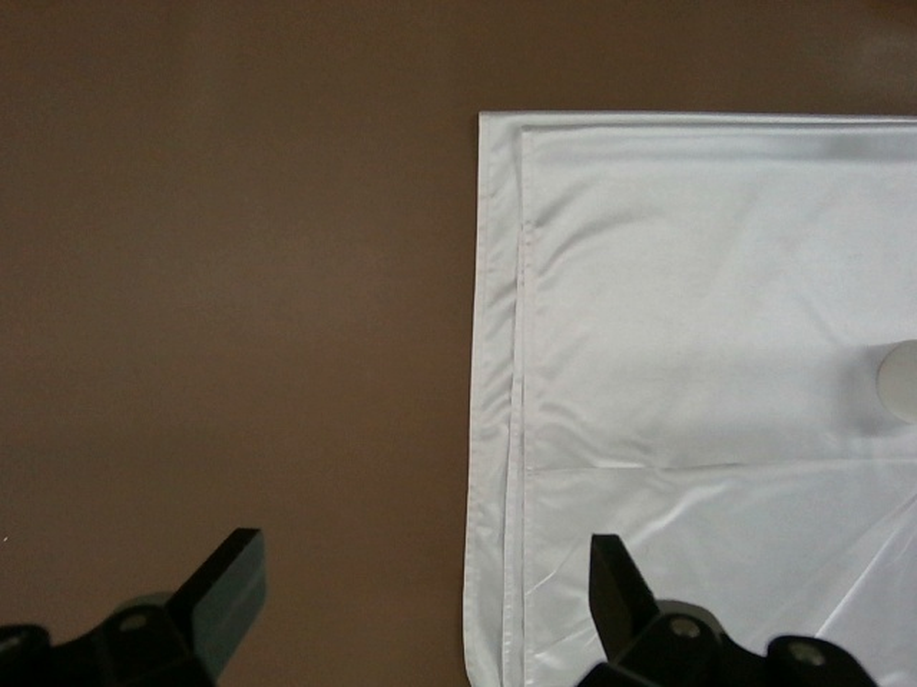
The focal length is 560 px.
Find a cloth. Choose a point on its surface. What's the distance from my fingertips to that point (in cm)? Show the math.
Where the fingertips would meet: pixel (428, 559), depth ≈ 16.4 cm
Cloth: pixel (698, 278), depth ≈ 57.0 cm
Forward = object depth - fingertip depth = 57.0 - 16.4 = 40.6 cm
Right of the fingertips ≈ 25.3 cm
Down from the fingertips ≈ -13.6 cm
Distance = √(forward² + right² + down²) = √(40.6² + 25.3² + (-13.6)²) = 49.7 cm
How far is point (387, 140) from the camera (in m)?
0.573
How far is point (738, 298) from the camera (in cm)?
57.0
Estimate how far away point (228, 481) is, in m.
0.602
